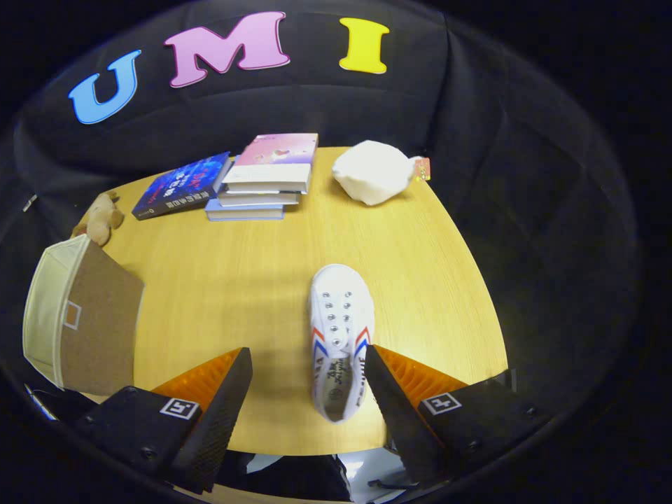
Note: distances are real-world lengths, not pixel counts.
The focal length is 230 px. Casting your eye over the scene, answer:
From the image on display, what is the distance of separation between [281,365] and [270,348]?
3.2 cm

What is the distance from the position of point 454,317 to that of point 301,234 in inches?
12.22

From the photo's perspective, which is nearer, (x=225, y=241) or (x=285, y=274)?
(x=285, y=274)

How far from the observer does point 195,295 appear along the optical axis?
0.328 m

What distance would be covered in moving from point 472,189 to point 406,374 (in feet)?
2.907

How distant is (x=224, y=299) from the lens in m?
0.326

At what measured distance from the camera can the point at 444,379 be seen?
0.089 metres

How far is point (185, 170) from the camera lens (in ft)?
1.591

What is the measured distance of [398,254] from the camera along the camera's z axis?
388 mm

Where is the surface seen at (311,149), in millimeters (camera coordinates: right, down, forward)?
(-47, -259, 457)

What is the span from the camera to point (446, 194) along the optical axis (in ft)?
2.886

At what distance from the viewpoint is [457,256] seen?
0.385 meters

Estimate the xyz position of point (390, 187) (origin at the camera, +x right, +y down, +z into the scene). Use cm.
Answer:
(10.6, -14.1, 41.4)

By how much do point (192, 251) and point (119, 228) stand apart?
13.13 inches

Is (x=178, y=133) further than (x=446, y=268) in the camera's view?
Yes

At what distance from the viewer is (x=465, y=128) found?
640 millimetres

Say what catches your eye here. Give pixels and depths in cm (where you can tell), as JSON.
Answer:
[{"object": "white canvas shoe", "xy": [339, 336], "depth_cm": 26.1}, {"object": "dark blue book", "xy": [180, 185], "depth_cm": 43.1}, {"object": "storage box", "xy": [79, 318]}, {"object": "round wooden table", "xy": [247, 280], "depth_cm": 35.1}, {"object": "small plush toy", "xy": [100, 217]}]

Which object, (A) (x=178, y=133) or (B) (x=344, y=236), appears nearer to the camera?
(B) (x=344, y=236)
